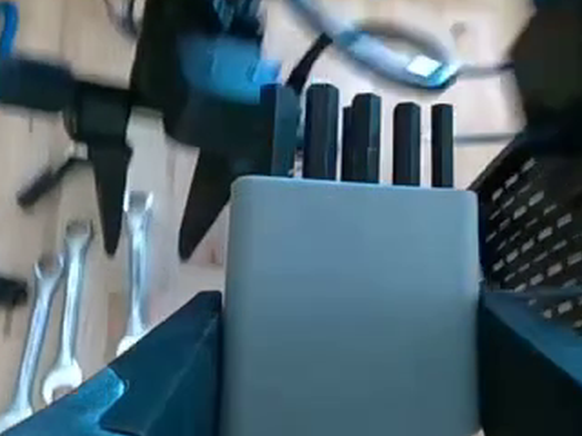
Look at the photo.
Q1. depth from camera for the flat grey slab at (346, 331)
Reply in plain English.
A1. It's about 94 millimeters away.

Q2. Which is at a greater distance from the camera, the spot at (120, 431) or the spot at (304, 226)? Reply in plain English.
A2. I think the spot at (304, 226).

Q3. Determine whether the spot at (457, 364) is located at a distance greater than 200 millimeters from the camera. Reply YES or NO.
A3. NO

